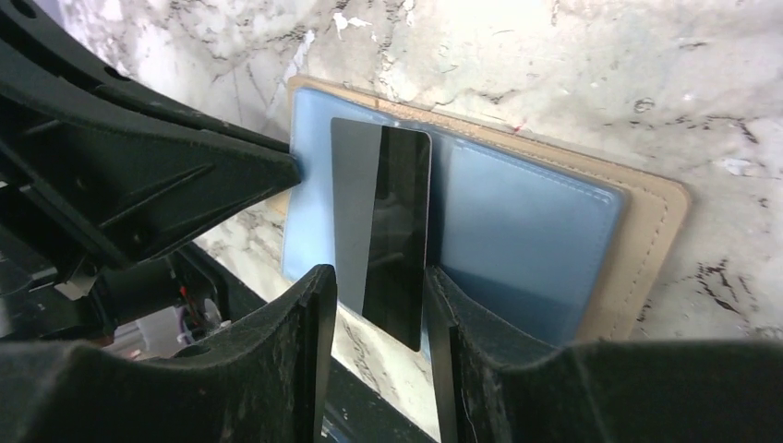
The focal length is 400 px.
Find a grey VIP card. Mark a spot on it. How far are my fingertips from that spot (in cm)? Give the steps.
Where the fingertips would meet: at (379, 274), depth ≈ 14.9 cm
Grey VIP card: at (381, 154), depth ≈ 14.6 cm
Forward = object depth - fingertip depth = 14.6 - 14.9 = -0.3 cm
Right of the fingertips ≈ 0.1 cm
Down from the fingertips ≈ -4.4 cm
Total distance = √(forward² + right² + down²) = √((-0.3)² + 0.1² + (-4.4)²) = 4.4 cm
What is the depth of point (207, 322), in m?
0.357
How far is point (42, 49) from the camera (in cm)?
14.1
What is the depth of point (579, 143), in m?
0.106
